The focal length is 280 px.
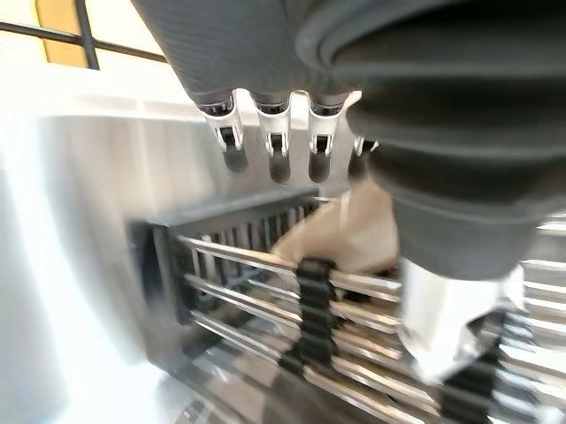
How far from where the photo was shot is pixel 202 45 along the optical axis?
0.069 metres

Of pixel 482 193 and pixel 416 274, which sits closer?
pixel 482 193

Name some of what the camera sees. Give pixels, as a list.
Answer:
- plate (350, 235)

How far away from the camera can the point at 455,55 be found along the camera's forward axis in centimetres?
4.5

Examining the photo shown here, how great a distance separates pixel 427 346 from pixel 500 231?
0.151 ft

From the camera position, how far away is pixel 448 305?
0.256 ft

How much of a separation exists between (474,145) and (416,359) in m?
0.074

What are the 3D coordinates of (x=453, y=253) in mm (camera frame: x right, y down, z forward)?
(40, 6, 68)

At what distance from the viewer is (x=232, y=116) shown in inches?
5.28

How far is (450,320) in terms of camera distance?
81 millimetres

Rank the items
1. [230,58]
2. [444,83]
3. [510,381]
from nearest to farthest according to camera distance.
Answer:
[444,83] < [230,58] < [510,381]

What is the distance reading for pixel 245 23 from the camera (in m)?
0.061

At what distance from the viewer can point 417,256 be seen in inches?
3.01

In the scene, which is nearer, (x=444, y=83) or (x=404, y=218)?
(x=444, y=83)

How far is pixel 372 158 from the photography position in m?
0.074

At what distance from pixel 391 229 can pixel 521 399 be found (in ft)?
0.332

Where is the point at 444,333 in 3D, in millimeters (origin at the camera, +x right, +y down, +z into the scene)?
(47, 32, 84)
